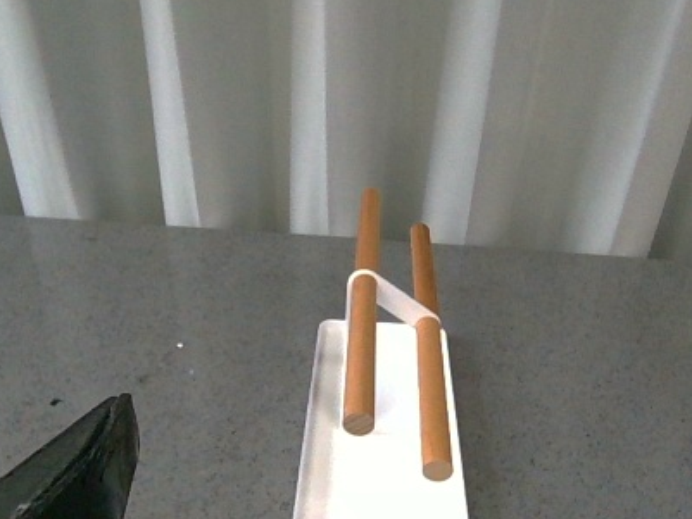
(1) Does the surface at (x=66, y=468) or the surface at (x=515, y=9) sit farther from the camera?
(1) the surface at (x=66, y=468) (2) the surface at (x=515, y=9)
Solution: 2
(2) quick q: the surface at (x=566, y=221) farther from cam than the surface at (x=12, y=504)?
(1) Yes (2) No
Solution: 1
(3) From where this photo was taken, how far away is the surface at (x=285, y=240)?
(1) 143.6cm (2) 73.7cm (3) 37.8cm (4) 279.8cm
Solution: 2
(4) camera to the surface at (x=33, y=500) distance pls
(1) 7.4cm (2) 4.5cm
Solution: 1
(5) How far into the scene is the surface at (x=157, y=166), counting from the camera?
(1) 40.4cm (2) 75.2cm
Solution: 2
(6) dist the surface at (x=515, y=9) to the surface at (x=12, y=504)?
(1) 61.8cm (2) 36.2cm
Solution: 1
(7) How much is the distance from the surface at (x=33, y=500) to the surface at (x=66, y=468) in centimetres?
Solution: 0.6cm.
